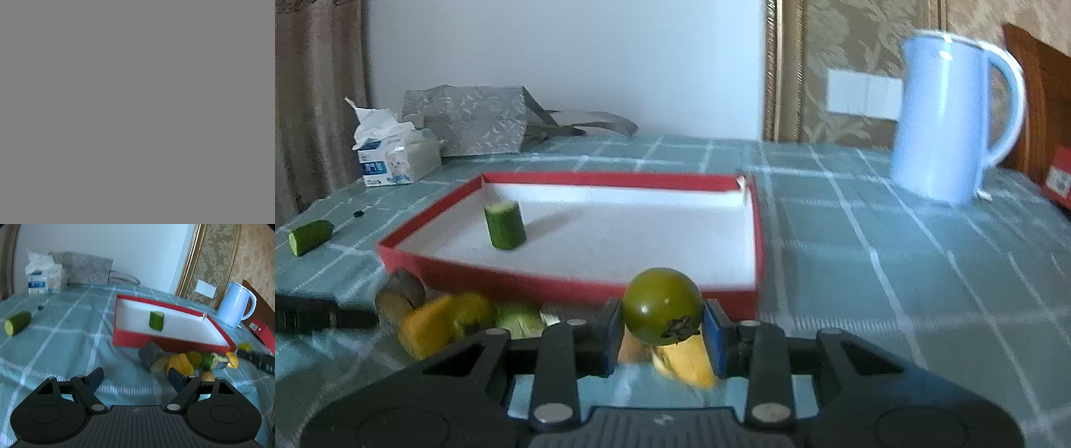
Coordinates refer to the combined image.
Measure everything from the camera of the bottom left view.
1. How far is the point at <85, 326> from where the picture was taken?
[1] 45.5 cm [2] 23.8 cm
2
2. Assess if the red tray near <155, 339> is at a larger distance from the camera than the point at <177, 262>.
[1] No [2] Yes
1
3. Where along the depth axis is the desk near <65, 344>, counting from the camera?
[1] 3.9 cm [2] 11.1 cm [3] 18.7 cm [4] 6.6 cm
3
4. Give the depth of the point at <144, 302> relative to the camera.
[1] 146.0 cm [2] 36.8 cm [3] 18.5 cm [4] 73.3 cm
2
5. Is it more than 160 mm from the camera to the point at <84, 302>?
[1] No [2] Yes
2
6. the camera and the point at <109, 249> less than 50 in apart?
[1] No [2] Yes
2
